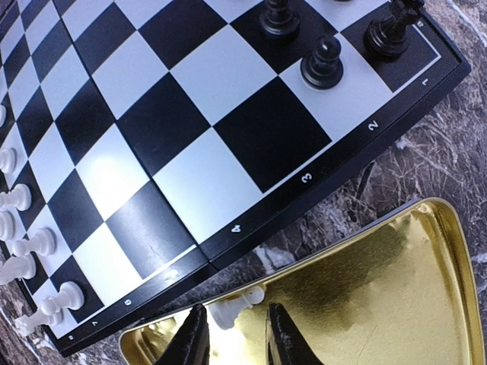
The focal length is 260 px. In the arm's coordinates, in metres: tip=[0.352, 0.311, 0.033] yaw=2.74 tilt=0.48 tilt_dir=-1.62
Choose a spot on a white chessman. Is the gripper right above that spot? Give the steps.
White chessman: at (224, 311)
Where the gripper would land: (241, 306)
Offset right in the image ~ -0.008 m
Offset up in the image ~ -0.002 m
Image right, in the arm's axes = (cos(yaw), sin(yaw)) = (cos(2.74), sin(2.74)) = (-0.920, 0.391)
Image up, in the arm's axes = (-sin(yaw), cos(yaw)) = (-0.391, -0.920)
Move = offset right * image right + offset up * image up = -0.008 * (-0.920, 0.391) + (-0.002) * (-0.391, -0.920) = (0.008, -0.001) m
New position = tip + move = (0.352, 0.311) + (0.008, -0.001) = (0.360, 0.310) m
Distance to move = sqrt(0.008**2 + (-0.001)**2) = 0.008 m
Lined up (within 0.02 m)? 0.008 < 0.02, so yes
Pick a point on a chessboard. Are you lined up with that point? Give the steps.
Chessboard: at (170, 133)
Where the gripper would land: (241, 306)
Offset right in the image ~ -0.027 m
Offset up in the image ~ 0.071 m
Image right, in the arm's axes = (cos(yaw), sin(yaw)) = (cos(2.74), sin(2.74)) = (-0.920, 0.391)
Image up, in the arm's axes = (-sin(yaw), cos(yaw)) = (-0.391, -0.920)
Move = offset right * image right + offset up * image up = -0.027 * (-0.920, 0.391) + 0.071 * (-0.391, -0.920) = (-0.003, -0.076) m
New position = tip + move = (0.352, 0.311) + (-0.003, -0.076) = (0.349, 0.235) m
Distance to move = sqrt((-0.003)**2 + (-0.076)**2) = 0.076 m
Lined up (within 0.02 m)? 0.076 >= 0.02, so no
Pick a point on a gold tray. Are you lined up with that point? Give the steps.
Gold tray: at (388, 296)
Where the gripper would land: (241, 306)
Offset right in the image ~ 0.066 m
Offset up in the image ~ 0.000 m
Image right, in the arm's axes = (cos(yaw), sin(yaw)) = (cos(2.74), sin(2.74)) = (-0.920, 0.391)
Image up, in the arm's axes = (-sin(yaw), cos(yaw)) = (-0.391, -0.920)
Move = offset right * image right + offset up * image up = 0.066 * (-0.920, 0.391) + 0.000 * (-0.391, -0.920) = (-0.061, 0.026) m
New position = tip + move = (0.352, 0.311) + (-0.061, 0.026) = (0.291, 0.337) m
Distance to move = sqrt((-0.061)**2 + 0.026**2) = 0.066 m
Lined up (within 0.02 m)? 0.066 >= 0.02, so no
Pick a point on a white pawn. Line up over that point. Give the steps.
White pawn: at (41, 243)
Where the gripper would land: (241, 306)
Offset right in the image ~ -0.104 m
Offset up in the image ~ 0.021 m
Image right, in the arm's axes = (cos(yaw), sin(yaw)) = (cos(2.74), sin(2.74)) = (-0.920, 0.391)
Image up, in the arm's axes = (-sin(yaw), cos(yaw)) = (-0.391, -0.920)
Move = offset right * image right + offset up * image up = -0.104 * (-0.920, 0.391) + 0.021 * (-0.391, -0.920) = (0.087, -0.060) m
New position = tip + move = (0.352, 0.311) + (0.087, -0.060) = (0.439, 0.251) m
Distance to move = sqrt(0.087**2 + (-0.060)**2) = 0.106 m
Lined up before the move (within 0.02 m)? 0.106 >= 0.02, so no
